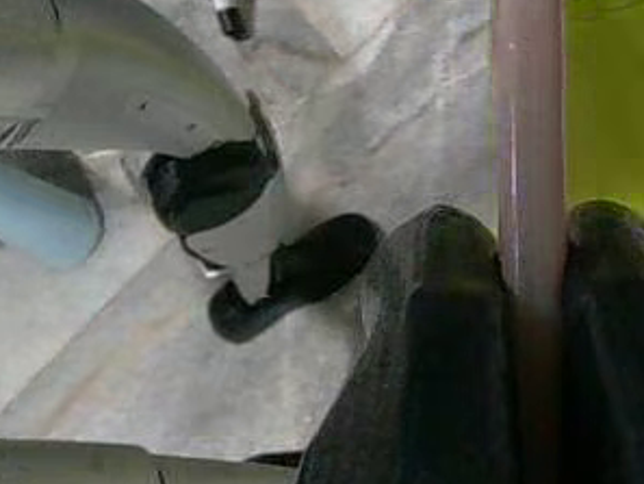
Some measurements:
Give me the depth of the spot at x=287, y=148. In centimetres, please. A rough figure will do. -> 99 centimetres
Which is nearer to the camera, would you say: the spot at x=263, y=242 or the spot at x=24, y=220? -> the spot at x=263, y=242
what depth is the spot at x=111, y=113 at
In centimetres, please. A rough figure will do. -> 49 centimetres
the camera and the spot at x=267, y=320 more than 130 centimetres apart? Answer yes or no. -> no
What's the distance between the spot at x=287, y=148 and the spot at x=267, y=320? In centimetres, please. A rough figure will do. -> 19 centimetres
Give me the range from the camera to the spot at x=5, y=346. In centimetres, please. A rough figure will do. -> 100 centimetres
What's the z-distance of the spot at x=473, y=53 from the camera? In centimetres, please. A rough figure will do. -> 96 centimetres
